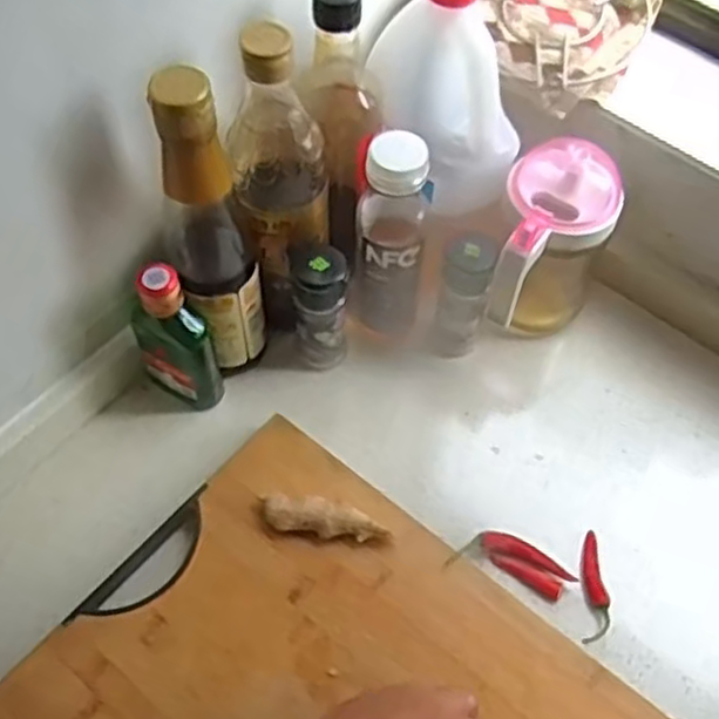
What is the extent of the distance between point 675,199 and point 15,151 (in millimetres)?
465

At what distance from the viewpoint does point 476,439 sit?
2.098 ft

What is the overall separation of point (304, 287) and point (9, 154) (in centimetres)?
20.5

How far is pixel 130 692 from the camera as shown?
517mm

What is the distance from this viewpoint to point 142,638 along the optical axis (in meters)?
0.534

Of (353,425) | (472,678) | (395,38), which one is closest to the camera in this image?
(472,678)

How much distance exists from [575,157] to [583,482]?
0.236 metres

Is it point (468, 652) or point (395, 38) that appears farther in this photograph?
point (395, 38)

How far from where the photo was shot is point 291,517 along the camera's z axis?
1.842 ft

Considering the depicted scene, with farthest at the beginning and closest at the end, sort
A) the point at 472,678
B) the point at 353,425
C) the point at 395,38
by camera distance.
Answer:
1. the point at 353,425
2. the point at 395,38
3. the point at 472,678

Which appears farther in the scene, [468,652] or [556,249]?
[556,249]

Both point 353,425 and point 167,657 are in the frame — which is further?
point 353,425

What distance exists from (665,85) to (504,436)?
0.960 ft

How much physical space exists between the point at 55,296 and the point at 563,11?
0.431m

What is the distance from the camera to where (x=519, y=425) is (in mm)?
648

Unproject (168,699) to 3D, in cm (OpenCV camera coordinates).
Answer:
(-11.7, 20.8, 51.7)

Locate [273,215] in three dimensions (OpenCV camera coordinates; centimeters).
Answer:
(-5.8, -9.8, 58.3)

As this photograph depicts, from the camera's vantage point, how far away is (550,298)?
0.689m

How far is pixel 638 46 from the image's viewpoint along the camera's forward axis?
65.3 cm

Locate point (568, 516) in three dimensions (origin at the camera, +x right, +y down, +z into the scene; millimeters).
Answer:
(151, 114, 606)

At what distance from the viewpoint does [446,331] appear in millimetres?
647

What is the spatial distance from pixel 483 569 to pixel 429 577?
0.129ft

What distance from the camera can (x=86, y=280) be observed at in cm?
57.6
